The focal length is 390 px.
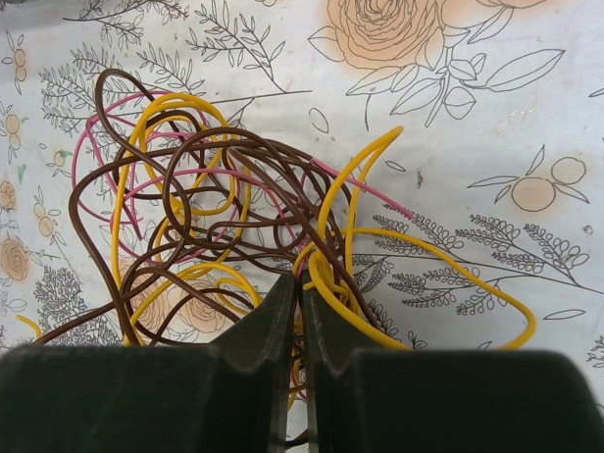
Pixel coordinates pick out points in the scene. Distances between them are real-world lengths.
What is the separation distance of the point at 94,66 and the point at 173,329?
0.436 feet

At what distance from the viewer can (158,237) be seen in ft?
0.55

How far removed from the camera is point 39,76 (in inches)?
7.96

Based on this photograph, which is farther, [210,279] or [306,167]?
[210,279]

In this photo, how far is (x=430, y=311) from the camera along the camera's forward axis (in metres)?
0.13

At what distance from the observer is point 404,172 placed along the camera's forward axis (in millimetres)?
131

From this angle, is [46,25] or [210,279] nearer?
[210,279]

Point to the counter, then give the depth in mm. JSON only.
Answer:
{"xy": [478, 92], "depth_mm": 118}

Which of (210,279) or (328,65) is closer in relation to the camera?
(328,65)

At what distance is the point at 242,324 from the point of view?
0.09 metres

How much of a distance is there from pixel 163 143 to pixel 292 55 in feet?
0.23

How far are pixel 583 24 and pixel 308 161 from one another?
0.292 ft

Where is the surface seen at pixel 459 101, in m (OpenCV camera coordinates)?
(0.049, -0.039, 0.121)

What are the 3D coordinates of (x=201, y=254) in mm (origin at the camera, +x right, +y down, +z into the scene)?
(-44, 12, 167)

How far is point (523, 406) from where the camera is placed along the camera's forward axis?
0.03 metres

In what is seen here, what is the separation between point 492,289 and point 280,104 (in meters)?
0.10

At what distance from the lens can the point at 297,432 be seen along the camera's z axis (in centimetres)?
16.5

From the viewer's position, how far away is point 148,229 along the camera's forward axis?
18.5 cm
